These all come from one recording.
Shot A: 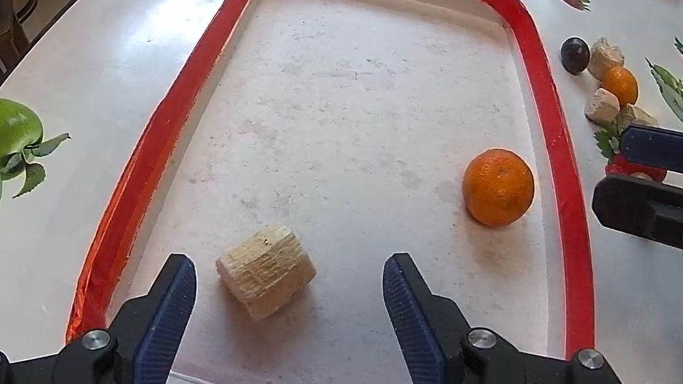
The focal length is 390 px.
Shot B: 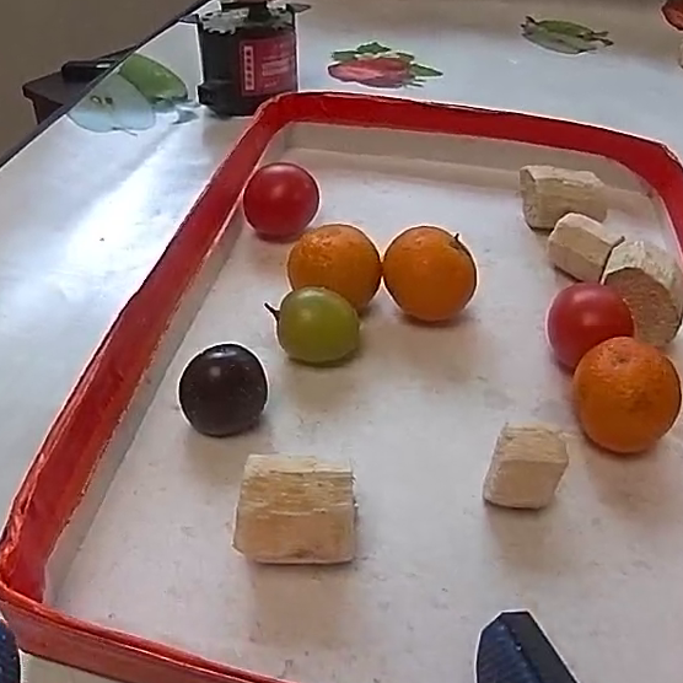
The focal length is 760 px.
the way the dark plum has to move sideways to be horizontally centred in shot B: right.
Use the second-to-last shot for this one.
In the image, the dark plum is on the right.
